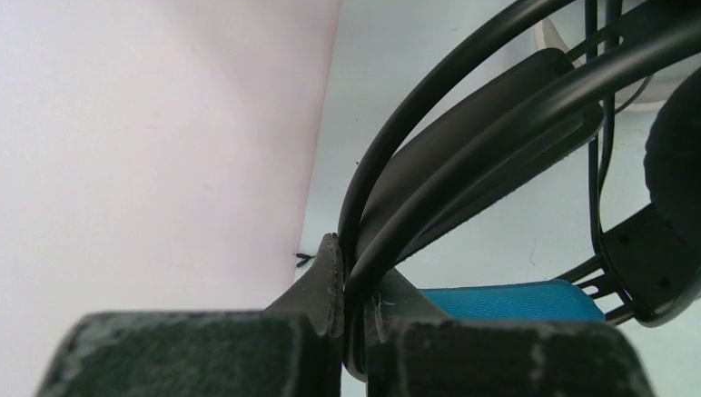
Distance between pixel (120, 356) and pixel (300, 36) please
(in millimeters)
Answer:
roughly 652 mm
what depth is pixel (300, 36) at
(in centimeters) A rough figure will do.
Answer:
roughly 62 cm
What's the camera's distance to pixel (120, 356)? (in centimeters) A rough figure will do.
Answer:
roughly 3 cm
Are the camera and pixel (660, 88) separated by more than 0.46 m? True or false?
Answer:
false
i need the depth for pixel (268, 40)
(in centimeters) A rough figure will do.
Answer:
roughly 59 cm
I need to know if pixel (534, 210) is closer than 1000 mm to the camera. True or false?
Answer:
true
